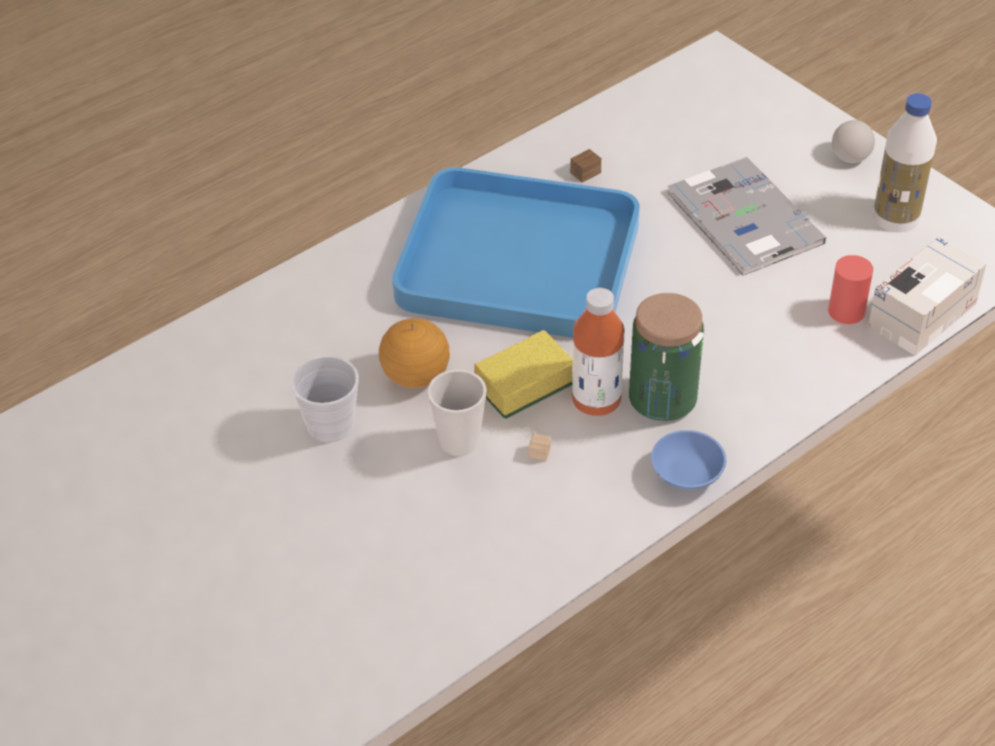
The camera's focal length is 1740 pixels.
A straight line from the sponge located at (525, 374) to the block located at (539, 447) would be 10 cm long.
The range from the camera to the bottle located at (906, 167) is 216 cm.
The surface at (399, 256) has a depth from the camera of 218 cm.
In the depth comparison of the surface at (511, 210) and the block located at (539, 447), the closer one is the block located at (539, 447).
